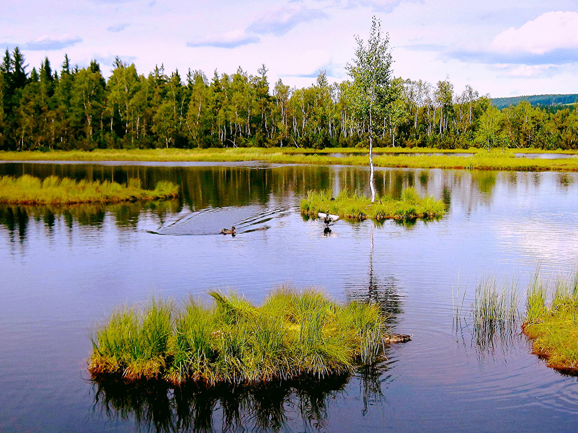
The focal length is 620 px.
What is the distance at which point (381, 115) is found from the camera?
4065cm

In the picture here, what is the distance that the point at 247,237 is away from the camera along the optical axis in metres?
31.1

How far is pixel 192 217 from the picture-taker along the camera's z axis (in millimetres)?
38670

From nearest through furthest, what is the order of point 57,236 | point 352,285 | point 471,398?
point 471,398 → point 352,285 → point 57,236

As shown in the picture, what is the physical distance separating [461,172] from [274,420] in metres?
70.2

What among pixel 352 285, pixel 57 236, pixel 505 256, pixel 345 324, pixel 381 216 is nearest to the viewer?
pixel 345 324

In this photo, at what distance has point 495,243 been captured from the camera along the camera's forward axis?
28.6 metres

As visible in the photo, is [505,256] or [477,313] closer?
[477,313]

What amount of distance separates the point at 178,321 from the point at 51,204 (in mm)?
35042

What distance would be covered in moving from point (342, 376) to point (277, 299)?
9.91 feet

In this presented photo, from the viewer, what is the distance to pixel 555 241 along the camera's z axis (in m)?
28.5

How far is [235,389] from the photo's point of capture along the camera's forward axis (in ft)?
41.3

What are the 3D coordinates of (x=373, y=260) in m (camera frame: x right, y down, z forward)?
(3.37, 1.76, 24.79)

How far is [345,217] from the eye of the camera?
38.2m

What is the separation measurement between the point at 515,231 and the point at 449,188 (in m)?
25.9

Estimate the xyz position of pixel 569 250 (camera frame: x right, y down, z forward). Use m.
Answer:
(11.95, 1.46, 26.19)

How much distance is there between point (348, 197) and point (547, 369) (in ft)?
112

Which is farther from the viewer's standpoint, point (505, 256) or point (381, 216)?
point (381, 216)

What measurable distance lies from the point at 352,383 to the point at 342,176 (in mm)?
58546

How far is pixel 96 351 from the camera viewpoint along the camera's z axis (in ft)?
44.6

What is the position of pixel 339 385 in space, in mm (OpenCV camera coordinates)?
(1043, 3511, 12866)

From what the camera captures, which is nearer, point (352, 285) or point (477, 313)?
point (477, 313)

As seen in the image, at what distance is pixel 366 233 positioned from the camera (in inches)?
1269
